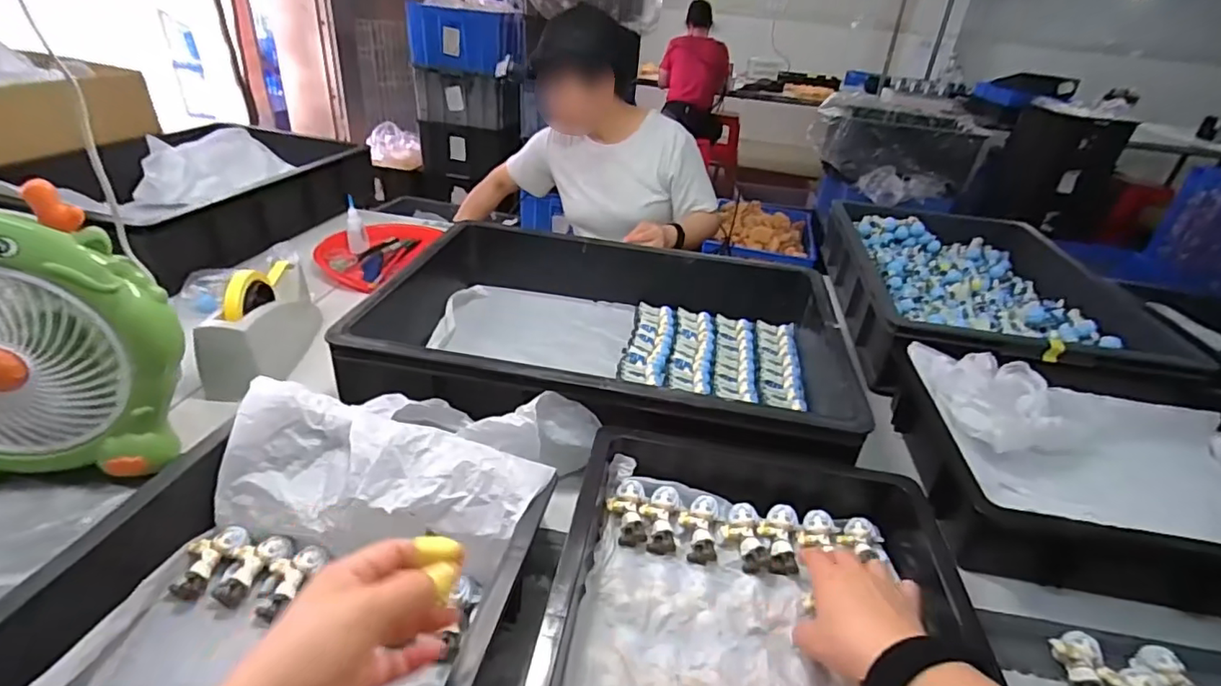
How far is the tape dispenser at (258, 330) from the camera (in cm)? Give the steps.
Endpoints: (238, 270), (238, 401)
Actual size ≈ 17.3 cm
Apparent size = 401 - 270 = 131 px
Focal length ≈ 570 px
Depth = focal length × actual size / apparent size = 570 × 17.3 / 131 = 75.3 cm
